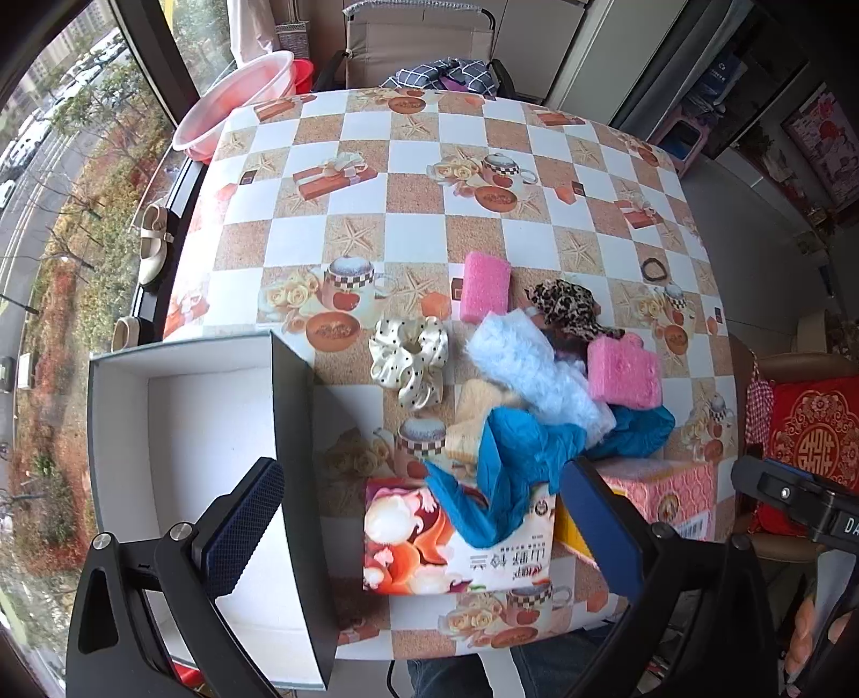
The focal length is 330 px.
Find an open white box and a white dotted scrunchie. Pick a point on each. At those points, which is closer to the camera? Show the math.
Open white box: at (210, 423), depth ≈ 28.0 cm
White dotted scrunchie: at (407, 358), depth ≈ 25.2 cm
Depths: 25.2 < 28.0
Closer: white dotted scrunchie
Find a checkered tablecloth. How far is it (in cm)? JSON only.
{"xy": [407, 160], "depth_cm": 35.4}
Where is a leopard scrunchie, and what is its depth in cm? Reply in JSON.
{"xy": [566, 307], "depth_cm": 28.5}
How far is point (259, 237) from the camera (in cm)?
32.1
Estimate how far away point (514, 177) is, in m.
0.363
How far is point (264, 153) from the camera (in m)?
0.341
